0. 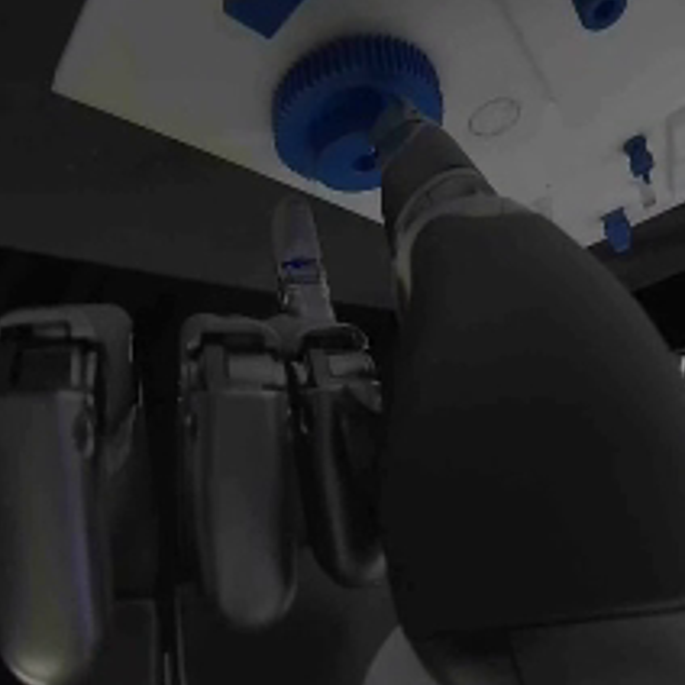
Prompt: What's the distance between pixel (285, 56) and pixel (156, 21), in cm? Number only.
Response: 4

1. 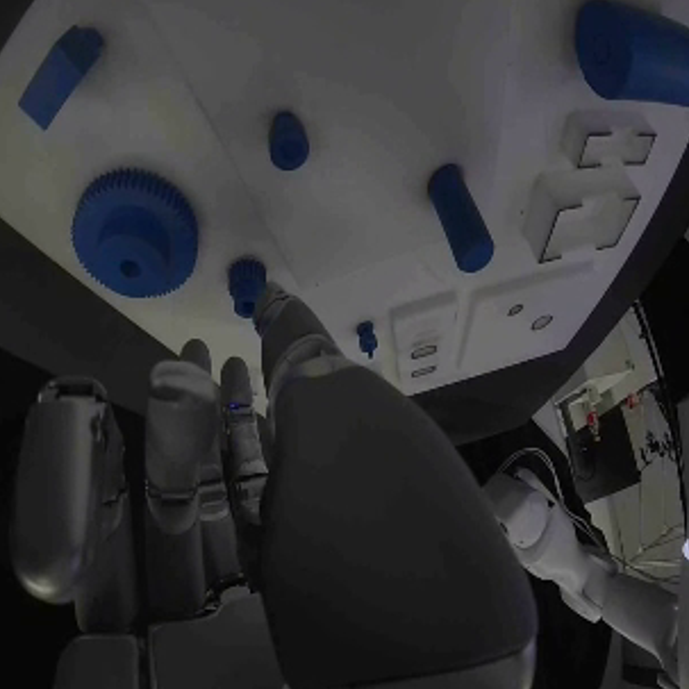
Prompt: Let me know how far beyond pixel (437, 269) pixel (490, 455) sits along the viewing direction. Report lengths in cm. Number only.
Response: 101

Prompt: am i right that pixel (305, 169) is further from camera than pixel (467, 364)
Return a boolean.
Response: false

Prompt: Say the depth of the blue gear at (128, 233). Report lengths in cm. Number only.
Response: 11

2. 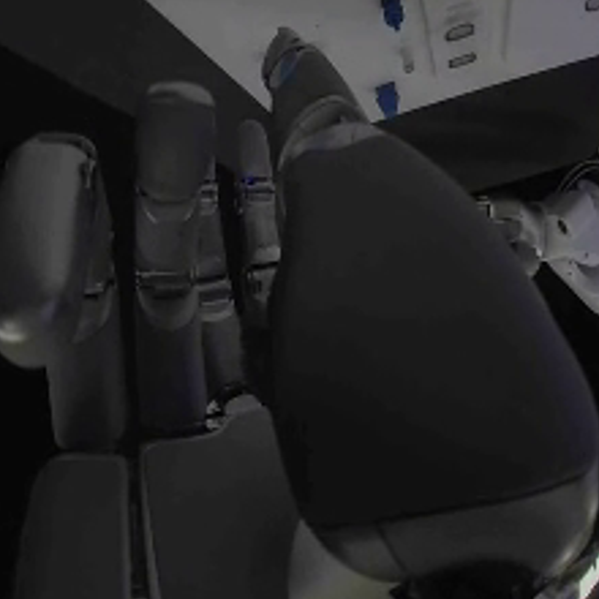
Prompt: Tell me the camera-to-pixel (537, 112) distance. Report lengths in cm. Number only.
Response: 37

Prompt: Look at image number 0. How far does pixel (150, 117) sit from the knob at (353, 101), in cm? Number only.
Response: 7

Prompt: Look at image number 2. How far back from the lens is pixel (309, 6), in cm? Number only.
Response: 21

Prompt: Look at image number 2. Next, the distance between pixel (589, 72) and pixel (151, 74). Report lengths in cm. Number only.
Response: 45

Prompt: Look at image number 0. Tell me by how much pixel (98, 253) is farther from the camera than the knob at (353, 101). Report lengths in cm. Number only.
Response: 10

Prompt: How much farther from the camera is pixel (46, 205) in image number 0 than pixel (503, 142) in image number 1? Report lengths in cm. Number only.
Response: 4

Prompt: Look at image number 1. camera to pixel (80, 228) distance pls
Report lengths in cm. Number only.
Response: 10

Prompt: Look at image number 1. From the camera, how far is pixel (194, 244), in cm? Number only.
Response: 13

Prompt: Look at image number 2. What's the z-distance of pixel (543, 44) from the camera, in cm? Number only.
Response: 24

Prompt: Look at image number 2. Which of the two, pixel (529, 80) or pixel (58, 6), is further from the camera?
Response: pixel (529, 80)

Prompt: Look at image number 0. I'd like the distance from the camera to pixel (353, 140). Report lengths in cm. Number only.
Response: 13

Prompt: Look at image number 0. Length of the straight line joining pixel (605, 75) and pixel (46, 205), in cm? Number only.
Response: 24

